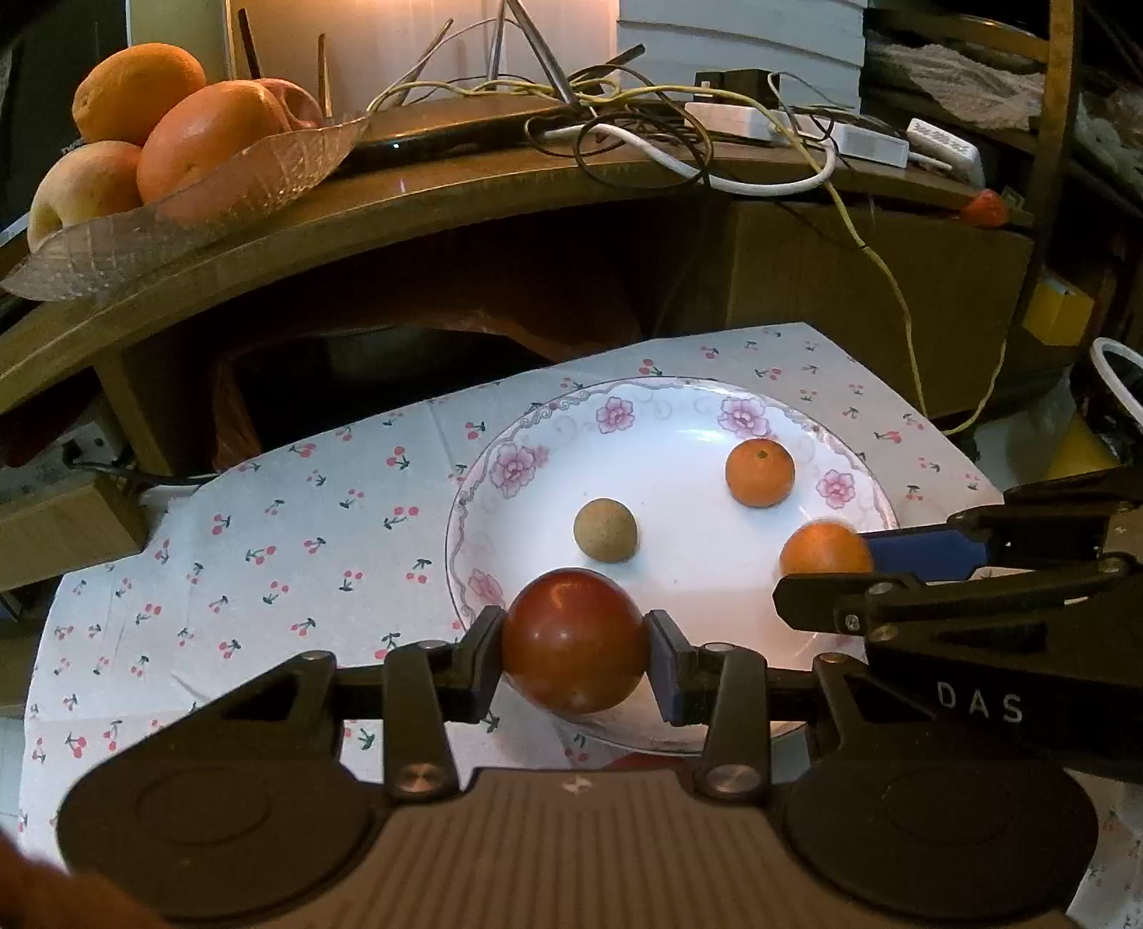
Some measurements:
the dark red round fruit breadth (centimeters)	3.9
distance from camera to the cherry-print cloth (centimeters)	25.4
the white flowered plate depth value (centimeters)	24.6
